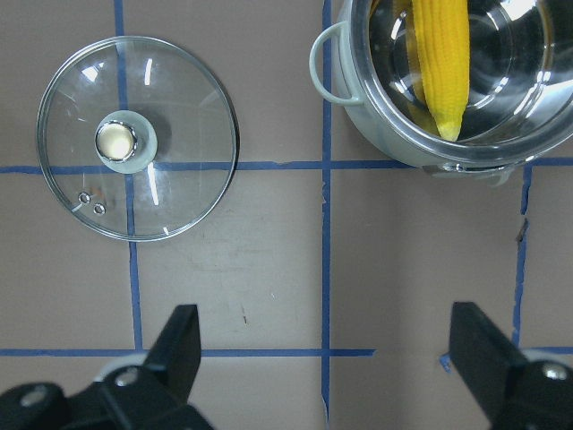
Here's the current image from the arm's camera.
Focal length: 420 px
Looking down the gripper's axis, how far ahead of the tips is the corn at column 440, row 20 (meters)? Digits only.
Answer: 0.272
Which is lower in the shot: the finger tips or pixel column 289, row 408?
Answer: pixel column 289, row 408
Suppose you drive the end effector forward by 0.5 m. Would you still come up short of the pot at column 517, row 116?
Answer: no
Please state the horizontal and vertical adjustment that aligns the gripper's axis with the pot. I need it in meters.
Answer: 0.206 to the right, then 0.079 up
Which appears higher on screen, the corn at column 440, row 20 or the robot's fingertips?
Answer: the corn at column 440, row 20
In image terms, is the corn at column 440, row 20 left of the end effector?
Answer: no
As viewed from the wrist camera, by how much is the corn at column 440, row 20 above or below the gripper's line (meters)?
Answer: 0.167 up
